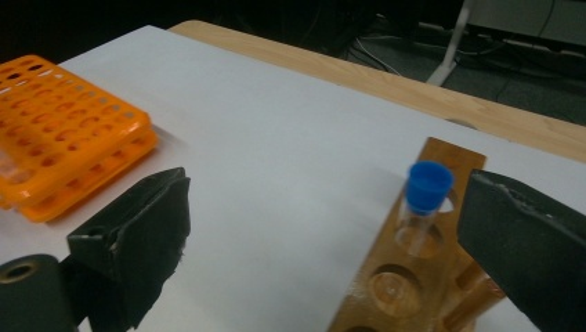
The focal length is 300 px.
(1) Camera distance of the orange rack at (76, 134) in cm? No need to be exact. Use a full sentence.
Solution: Measured from the camera, the orange rack at (76, 134) is 27 centimetres away.
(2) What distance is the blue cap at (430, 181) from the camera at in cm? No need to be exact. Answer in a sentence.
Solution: The camera's distance to the blue cap at (430, 181) comes out to 12 centimetres.
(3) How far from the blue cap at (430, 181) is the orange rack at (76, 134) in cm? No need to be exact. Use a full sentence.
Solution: The actual distance between the orange rack at (76, 134) and the blue cap at (430, 181) is close to 29 centimetres.
